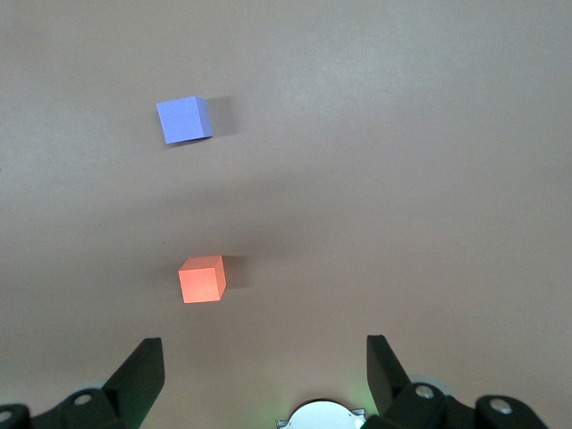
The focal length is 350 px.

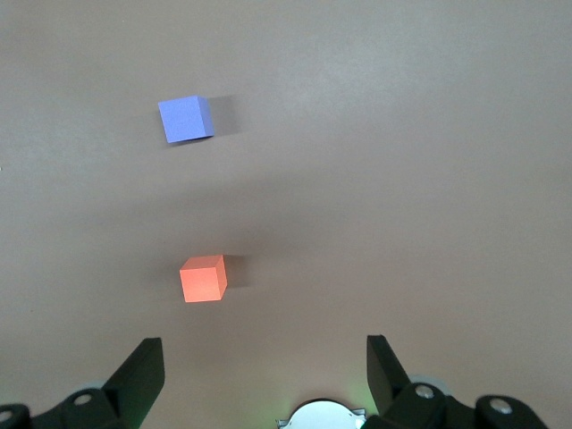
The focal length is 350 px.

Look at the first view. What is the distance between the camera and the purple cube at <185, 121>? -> 50.9 centimeters
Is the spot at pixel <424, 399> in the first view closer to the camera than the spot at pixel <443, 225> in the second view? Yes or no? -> yes
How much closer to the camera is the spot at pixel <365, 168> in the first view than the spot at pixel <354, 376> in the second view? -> 10.8 centimeters
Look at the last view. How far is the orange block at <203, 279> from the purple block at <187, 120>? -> 25.7 centimeters
